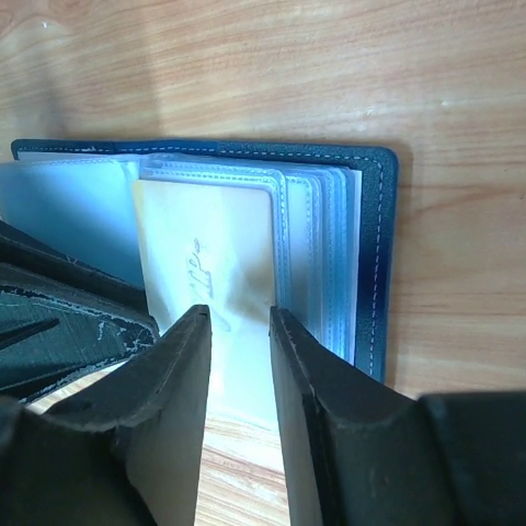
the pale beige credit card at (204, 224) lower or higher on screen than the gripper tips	higher
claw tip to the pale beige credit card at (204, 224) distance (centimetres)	3
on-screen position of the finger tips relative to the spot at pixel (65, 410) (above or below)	above
